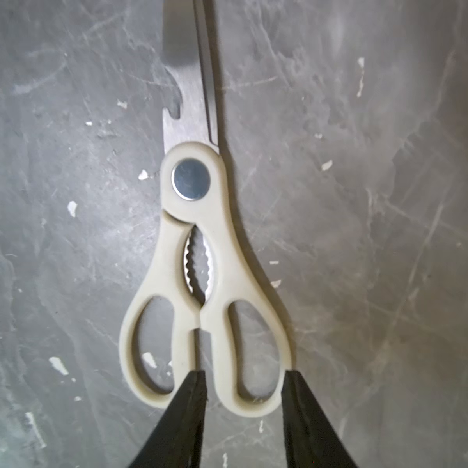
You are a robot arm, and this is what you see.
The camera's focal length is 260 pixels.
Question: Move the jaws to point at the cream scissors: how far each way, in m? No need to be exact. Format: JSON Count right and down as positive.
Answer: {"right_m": -0.02, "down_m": -0.06}

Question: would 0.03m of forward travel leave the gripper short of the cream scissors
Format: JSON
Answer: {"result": true}

